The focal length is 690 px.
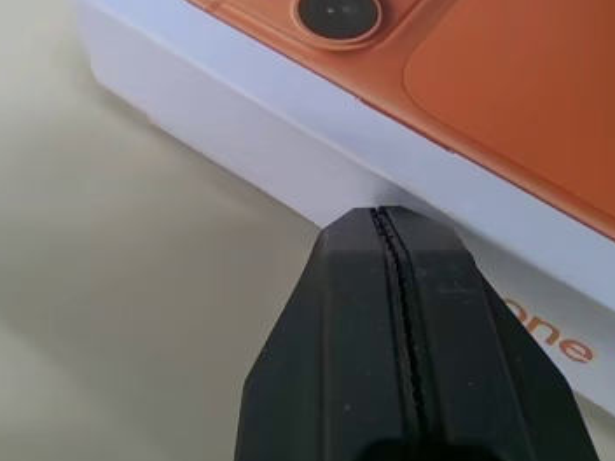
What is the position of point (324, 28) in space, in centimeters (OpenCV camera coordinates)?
(0.3, -3.3, 10.9)

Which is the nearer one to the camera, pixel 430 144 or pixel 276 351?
pixel 276 351

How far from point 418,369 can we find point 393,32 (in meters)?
0.064

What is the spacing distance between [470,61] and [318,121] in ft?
0.087

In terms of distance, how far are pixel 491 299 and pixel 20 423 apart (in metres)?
0.084

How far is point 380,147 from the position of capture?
0.323 feet

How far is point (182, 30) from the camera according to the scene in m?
0.109

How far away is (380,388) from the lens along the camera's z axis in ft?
0.202

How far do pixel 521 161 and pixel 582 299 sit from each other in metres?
0.021

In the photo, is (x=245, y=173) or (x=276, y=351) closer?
(x=276, y=351)

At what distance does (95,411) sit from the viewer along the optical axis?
0.389 feet

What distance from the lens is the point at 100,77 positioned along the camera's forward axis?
134mm

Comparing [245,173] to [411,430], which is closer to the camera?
[411,430]

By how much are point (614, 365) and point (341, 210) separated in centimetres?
4.6

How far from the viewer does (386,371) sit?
2.48 inches

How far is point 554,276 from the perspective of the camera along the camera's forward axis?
0.293ft

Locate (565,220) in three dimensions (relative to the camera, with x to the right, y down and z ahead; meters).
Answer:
(0.035, -0.001, 0.093)

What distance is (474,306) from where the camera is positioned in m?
0.069

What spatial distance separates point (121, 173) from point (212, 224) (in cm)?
2.2

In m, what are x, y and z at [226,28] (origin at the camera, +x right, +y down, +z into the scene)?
(-0.013, -0.033, 0.109)

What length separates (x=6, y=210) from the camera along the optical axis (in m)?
0.134
